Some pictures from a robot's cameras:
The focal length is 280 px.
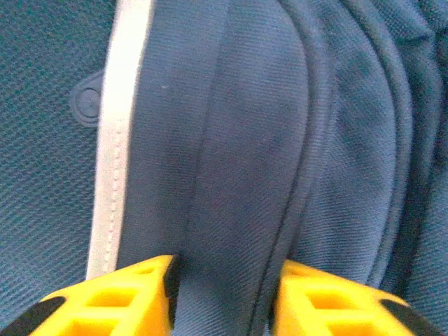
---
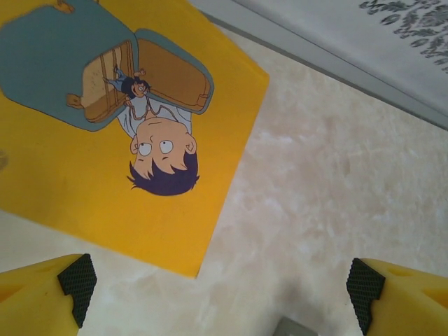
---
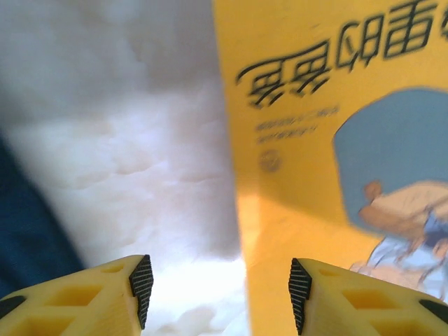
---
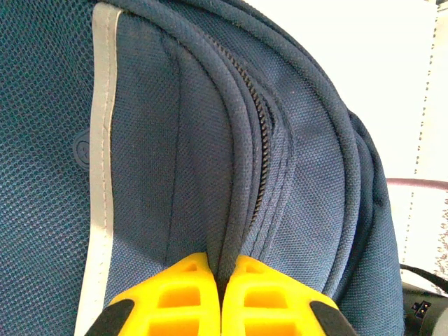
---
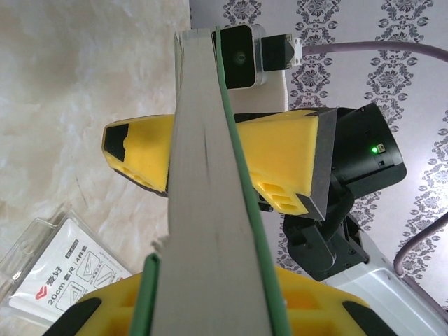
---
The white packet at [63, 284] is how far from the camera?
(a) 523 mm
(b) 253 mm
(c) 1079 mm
b
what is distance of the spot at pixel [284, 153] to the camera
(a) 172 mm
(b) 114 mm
b
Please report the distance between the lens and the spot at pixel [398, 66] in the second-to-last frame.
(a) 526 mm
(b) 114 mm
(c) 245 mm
a
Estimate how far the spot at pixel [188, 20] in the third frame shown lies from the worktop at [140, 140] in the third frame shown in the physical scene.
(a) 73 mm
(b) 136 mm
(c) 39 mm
a
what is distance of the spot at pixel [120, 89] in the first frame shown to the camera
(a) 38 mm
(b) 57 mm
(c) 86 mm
c
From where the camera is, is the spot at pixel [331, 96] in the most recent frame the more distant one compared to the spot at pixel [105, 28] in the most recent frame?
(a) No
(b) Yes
b
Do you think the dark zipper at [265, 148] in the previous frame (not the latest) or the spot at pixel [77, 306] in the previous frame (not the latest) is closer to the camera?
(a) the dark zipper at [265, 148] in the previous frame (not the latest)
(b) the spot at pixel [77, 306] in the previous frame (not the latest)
a
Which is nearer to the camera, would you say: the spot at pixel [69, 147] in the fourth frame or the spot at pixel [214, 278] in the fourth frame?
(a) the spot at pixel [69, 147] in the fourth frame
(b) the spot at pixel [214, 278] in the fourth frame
b
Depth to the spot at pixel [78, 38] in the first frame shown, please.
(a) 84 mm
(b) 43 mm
a
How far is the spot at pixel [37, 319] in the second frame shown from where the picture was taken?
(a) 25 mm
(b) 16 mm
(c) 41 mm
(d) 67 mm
d
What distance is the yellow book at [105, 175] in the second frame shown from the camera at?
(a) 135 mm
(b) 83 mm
a
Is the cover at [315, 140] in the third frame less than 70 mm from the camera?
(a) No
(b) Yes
a
